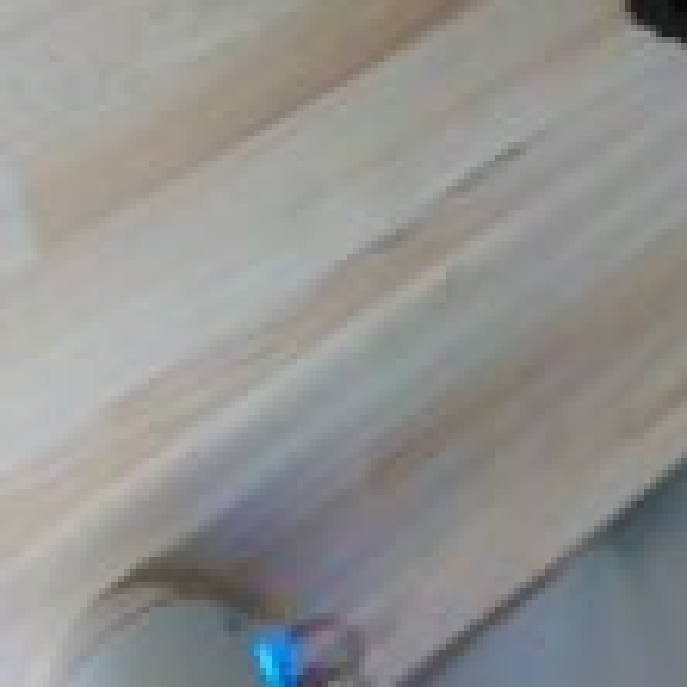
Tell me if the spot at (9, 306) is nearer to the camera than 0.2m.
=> no
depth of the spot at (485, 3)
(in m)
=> approximately 0.440m
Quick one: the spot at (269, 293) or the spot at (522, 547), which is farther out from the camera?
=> the spot at (522, 547)
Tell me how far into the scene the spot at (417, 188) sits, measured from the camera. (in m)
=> approximately 0.458m
